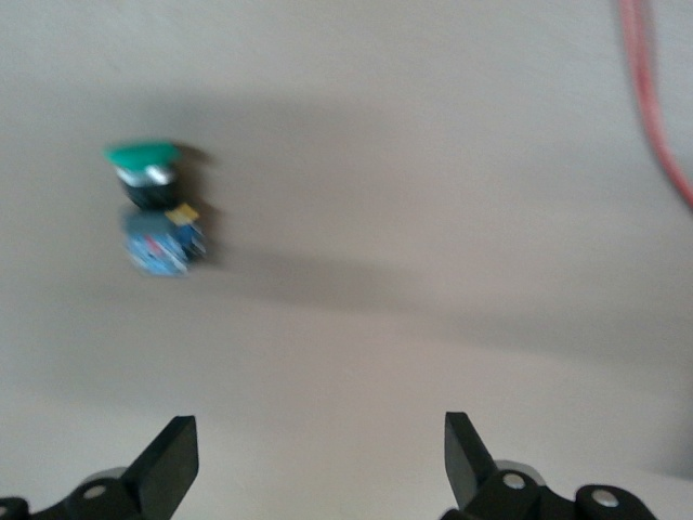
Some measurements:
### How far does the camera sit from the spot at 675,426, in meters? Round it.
0.29

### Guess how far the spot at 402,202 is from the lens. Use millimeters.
253

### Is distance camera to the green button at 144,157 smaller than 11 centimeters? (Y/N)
N

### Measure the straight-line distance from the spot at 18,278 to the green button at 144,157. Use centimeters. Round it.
17

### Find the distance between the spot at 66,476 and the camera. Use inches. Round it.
16

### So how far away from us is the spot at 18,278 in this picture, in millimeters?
319

